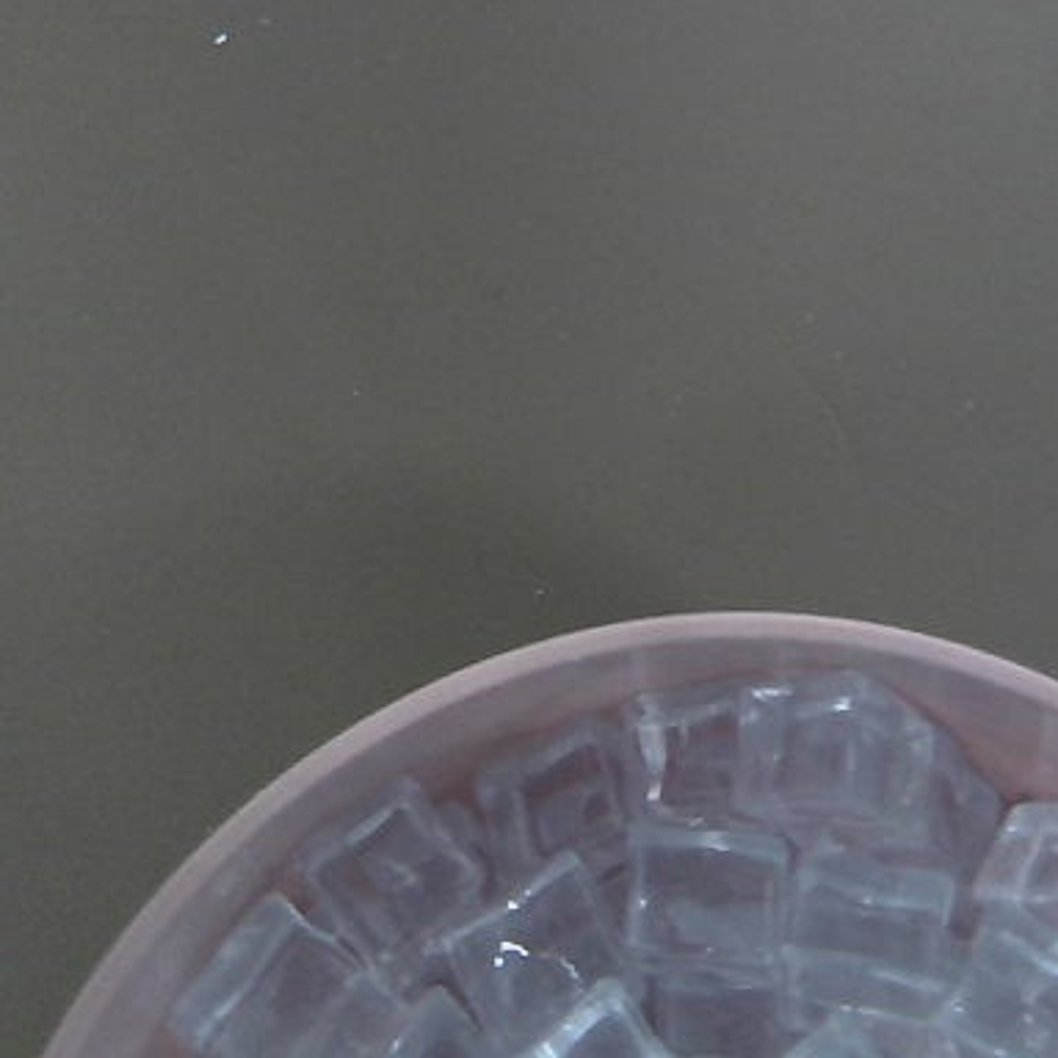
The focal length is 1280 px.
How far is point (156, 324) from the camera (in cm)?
27.7
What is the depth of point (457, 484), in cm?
27.2
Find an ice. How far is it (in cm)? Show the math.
Location: (705, 885)
Edge pixels: (631, 889), (779, 903)
Span in pixels = sqrt((779 - 631)^2 + (903 - 889)^2) = 149 px
Real span ≈ 2.3 cm
Distance from the camera = focal length * real span / span in pixels = 1280 * 2.3 / 149 = 19.8 cm
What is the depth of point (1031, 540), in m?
0.27
